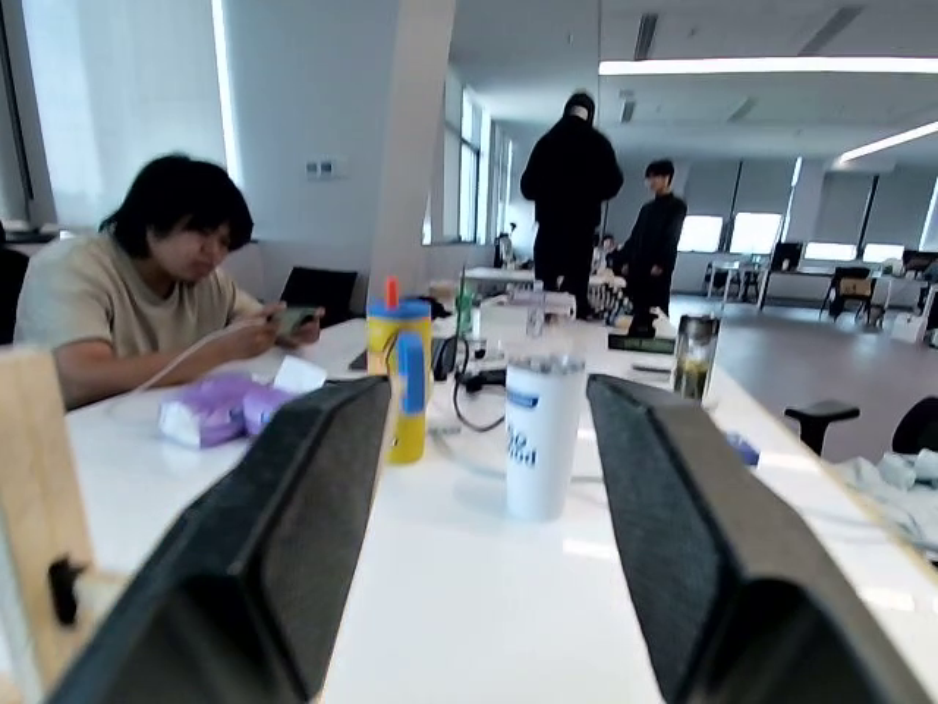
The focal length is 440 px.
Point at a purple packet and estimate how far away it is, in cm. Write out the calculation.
Location: (202, 417)
Edge pixels: (159, 428), (243, 400)
Span in the image = sqrt((243 - 159)^2 + (428 - 400)^2) = 89 px
Real span ≈ 12.6 cm
Distance from the camera = focal length * real span / span in the image = 440 * 12.6 / 89 = 62.3 cm
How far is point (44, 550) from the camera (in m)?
0.199
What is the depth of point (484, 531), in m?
0.463
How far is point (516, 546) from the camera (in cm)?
44.4
